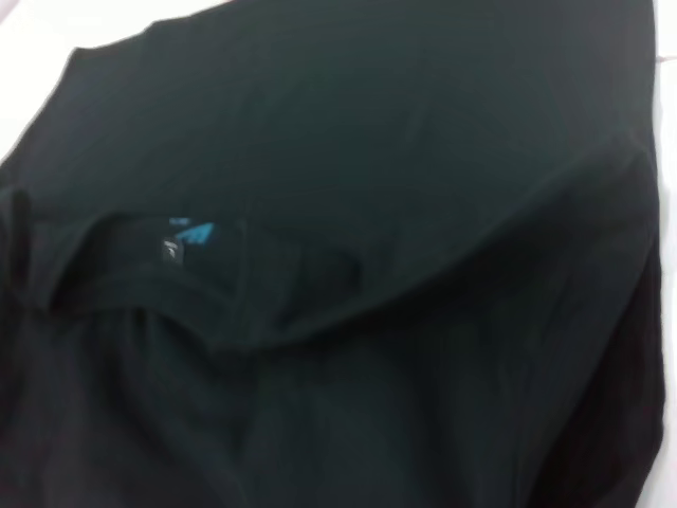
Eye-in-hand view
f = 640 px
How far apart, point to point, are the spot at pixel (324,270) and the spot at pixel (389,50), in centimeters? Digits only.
18.2
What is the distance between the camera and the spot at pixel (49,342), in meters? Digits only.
0.397
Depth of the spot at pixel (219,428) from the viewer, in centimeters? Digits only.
29.6
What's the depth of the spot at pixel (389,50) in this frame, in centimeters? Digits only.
42.8
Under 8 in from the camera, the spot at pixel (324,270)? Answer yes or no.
no
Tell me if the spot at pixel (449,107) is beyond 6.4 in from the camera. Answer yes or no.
yes
